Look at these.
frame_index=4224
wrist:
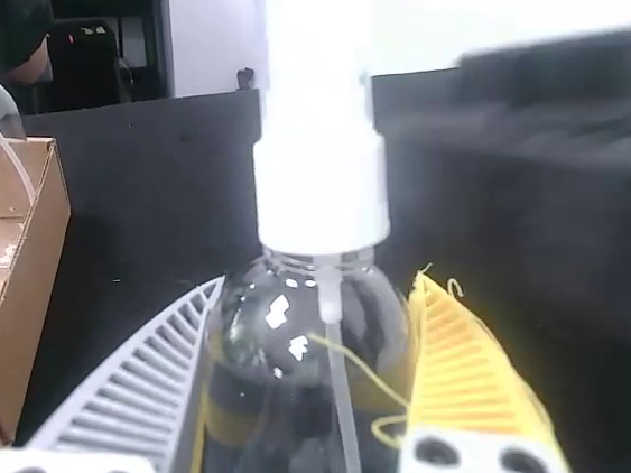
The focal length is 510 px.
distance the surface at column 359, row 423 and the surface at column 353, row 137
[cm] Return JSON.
{"result_cm": 5.5}
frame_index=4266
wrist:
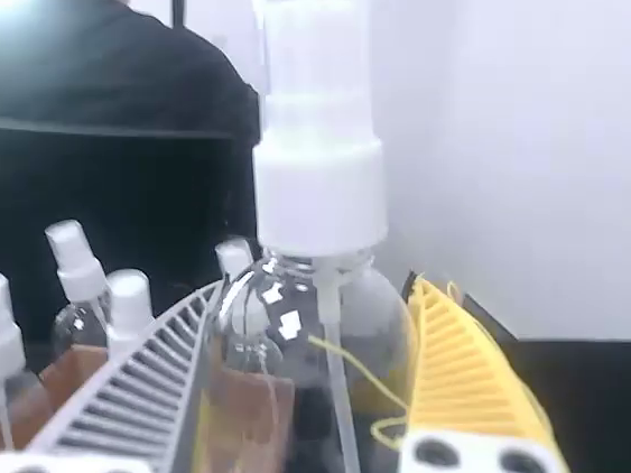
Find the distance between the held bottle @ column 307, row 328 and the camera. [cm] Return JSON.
{"result_cm": 10.5}
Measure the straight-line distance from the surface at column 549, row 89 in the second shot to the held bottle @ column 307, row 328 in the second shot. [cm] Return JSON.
{"result_cm": 106.4}
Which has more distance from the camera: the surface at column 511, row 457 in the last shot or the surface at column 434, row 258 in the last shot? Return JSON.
{"result": "surface at column 434, row 258 in the last shot"}
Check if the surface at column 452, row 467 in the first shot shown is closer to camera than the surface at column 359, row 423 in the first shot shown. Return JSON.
{"result": true}
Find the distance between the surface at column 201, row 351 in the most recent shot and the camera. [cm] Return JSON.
{"result_cm": 10.7}
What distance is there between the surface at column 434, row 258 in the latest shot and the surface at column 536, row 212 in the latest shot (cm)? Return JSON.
{"result_cm": 44.2}
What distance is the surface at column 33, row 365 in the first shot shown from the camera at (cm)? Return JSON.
{"result_cm": 24.3}
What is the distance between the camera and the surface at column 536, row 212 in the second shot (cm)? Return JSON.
{"result_cm": 110.1}
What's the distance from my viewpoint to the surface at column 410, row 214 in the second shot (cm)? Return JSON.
{"result_cm": 157.9}
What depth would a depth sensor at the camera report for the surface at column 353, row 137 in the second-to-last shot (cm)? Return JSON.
{"result_cm": 9.6}
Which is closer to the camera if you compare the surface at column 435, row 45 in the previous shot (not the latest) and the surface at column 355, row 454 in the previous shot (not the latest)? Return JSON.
{"result": "surface at column 355, row 454 in the previous shot (not the latest)"}
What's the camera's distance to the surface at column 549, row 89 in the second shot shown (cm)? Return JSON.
{"result_cm": 101.2}
